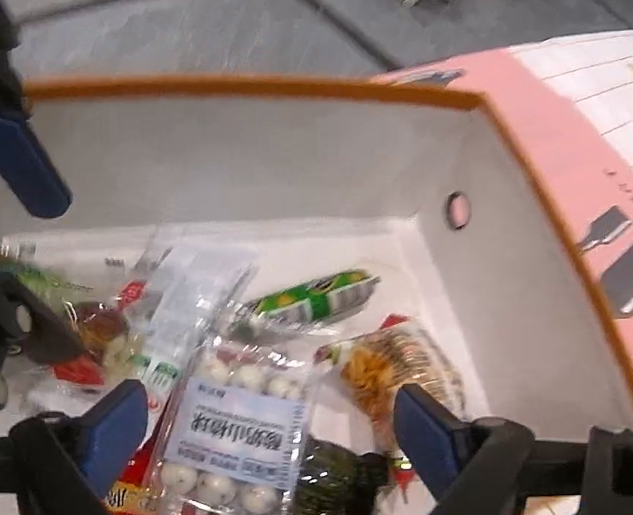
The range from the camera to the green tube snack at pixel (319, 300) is 29.1cm.
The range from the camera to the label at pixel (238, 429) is 21.8cm.
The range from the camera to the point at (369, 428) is 27.6cm.
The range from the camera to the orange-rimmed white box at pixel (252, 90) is 25.0cm.
